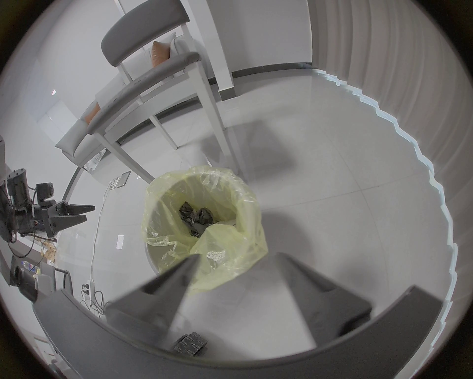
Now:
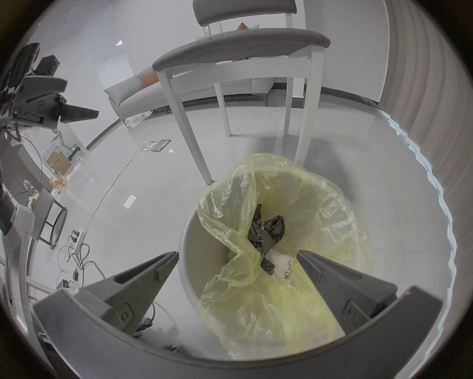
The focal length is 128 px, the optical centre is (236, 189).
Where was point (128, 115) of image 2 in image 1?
[85, 161]
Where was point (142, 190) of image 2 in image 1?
[122, 224]
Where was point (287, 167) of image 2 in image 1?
[193, 172]
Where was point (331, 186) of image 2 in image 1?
[224, 172]
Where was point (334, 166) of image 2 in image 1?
[270, 141]
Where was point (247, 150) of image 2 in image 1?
[195, 155]
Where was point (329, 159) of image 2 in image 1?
[264, 136]
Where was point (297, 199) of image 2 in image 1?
[210, 189]
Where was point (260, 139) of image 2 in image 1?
[203, 141]
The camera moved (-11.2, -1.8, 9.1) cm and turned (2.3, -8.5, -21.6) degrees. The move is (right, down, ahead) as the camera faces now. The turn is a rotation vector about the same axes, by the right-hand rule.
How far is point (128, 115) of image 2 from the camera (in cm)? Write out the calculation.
In image 1: (85, 161)
Lens distortion: too large to triangulate
Depth by eye ≈ 145.7 cm
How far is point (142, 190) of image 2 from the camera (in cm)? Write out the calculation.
In image 1: (122, 224)
Lens distortion: too large to triangulate
Depth by eye ≈ 58.2 cm
